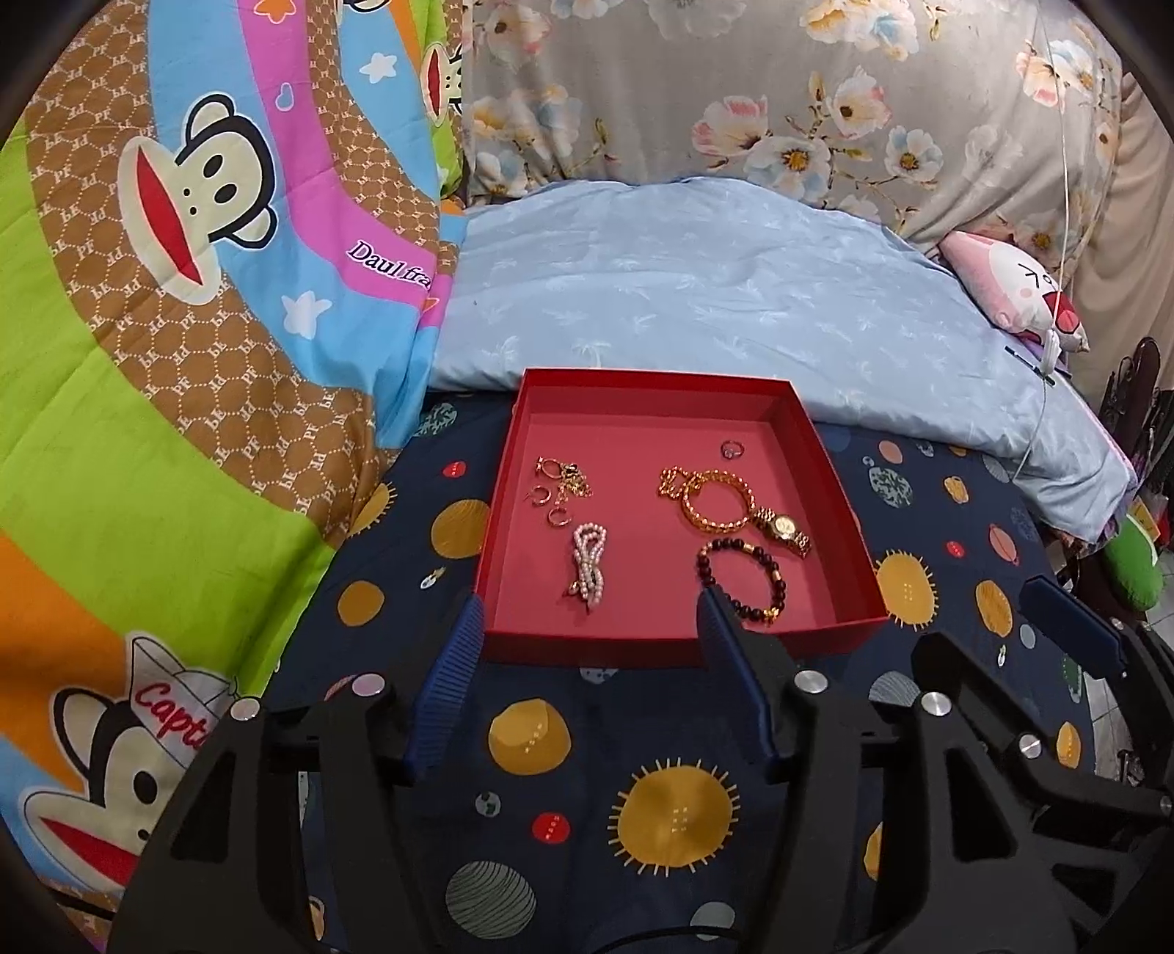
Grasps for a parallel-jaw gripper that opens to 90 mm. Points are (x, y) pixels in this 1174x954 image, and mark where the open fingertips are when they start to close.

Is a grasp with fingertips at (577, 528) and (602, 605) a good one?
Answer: No

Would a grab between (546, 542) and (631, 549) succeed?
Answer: Yes

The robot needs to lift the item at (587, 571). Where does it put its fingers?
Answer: [[541, 569], [636, 559]]

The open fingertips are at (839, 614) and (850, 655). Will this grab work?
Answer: Yes

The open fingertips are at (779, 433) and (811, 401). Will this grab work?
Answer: Yes

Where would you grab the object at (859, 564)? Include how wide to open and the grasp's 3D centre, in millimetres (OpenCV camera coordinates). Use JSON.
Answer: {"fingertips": [[804, 479], [845, 481]], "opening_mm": 38, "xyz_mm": [179, 2, 309]}

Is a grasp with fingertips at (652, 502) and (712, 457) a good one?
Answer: No

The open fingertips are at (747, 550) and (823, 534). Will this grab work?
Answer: No

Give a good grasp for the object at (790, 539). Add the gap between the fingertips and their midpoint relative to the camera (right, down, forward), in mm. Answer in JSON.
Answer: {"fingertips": [[721, 497], [780, 574]], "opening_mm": 79, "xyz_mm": [119, 41, 316]}

